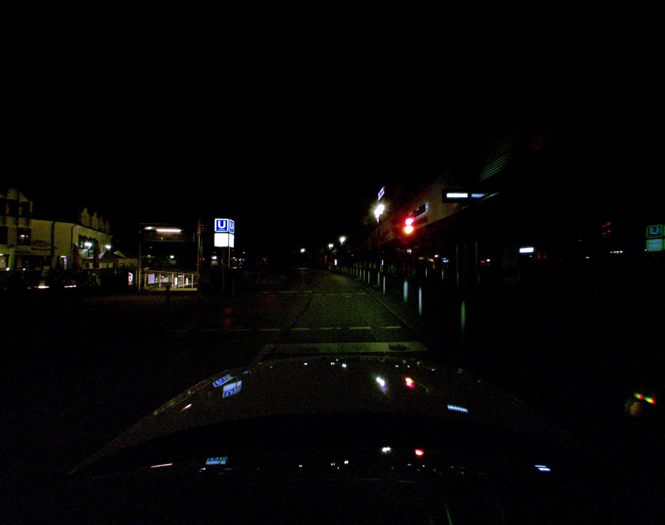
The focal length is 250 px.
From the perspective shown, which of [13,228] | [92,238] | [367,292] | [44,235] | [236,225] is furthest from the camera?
[92,238]

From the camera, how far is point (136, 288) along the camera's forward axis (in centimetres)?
1356

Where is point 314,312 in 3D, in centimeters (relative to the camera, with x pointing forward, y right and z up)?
(765, -70, -155)

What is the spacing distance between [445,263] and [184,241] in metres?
14.0

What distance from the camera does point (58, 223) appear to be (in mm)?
31907

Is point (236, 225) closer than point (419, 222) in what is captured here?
No

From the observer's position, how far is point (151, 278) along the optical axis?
1374 centimetres

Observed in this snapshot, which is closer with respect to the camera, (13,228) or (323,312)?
(323,312)

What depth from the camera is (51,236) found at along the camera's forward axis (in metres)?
31.5

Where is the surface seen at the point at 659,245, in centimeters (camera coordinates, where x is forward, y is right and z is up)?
(510, 660, 31)

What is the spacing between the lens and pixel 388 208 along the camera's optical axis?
22.7 metres

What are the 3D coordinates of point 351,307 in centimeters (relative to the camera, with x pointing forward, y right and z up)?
(831, 48, -154)

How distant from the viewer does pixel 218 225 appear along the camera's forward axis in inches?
507

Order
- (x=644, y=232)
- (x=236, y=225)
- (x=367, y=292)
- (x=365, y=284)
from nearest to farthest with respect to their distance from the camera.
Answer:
(x=644, y=232) < (x=367, y=292) < (x=365, y=284) < (x=236, y=225)

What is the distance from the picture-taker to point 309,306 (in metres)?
8.71

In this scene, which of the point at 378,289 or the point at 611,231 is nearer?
the point at 611,231

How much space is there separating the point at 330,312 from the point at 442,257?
8777mm

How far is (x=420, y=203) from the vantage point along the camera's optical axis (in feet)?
43.5

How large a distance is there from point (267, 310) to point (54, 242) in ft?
136

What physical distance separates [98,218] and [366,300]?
192 ft

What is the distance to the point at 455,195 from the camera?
810 cm

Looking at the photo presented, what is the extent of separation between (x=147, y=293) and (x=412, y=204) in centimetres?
1473

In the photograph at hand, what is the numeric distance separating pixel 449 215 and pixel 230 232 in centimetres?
1061
